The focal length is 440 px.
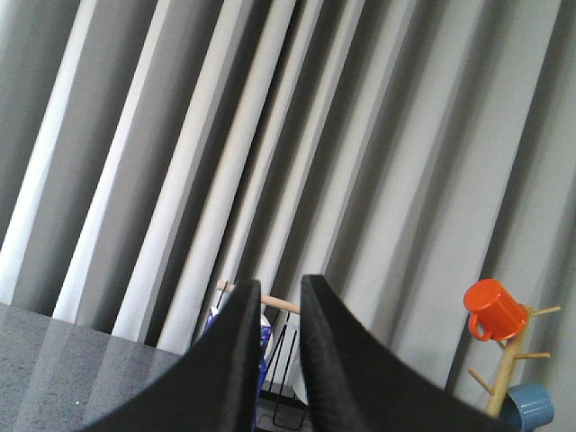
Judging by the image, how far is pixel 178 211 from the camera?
2.680ft

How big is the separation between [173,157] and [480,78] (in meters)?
0.63

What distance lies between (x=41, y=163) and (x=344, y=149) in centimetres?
54.6

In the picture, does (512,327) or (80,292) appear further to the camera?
(80,292)

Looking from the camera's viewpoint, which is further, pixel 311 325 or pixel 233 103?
pixel 233 103

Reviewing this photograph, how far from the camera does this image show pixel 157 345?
82.2 cm

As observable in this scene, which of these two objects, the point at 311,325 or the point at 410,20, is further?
the point at 410,20

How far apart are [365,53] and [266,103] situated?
21.7cm

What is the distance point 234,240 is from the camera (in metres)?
0.83

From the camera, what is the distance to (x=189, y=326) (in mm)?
822

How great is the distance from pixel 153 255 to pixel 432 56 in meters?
0.66

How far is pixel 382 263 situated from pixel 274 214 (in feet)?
0.75

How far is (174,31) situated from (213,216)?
13.85 inches

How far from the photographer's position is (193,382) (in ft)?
0.22

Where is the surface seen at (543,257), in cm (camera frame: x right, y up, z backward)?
(50.3, -12.2, -88.0)

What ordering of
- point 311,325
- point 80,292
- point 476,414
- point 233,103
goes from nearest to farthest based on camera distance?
1. point 476,414
2. point 311,325
3. point 80,292
4. point 233,103

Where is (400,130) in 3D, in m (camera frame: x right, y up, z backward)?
(0.223, 0.131, -0.877)

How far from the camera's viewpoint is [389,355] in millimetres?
76

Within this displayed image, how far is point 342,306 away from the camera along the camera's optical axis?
96 millimetres

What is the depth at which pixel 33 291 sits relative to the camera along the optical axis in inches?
31.41

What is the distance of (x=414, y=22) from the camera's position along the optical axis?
88.9 centimetres

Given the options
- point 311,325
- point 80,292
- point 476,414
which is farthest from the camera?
point 80,292

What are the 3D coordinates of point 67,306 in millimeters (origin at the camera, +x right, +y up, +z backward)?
(-395, -197, -793)
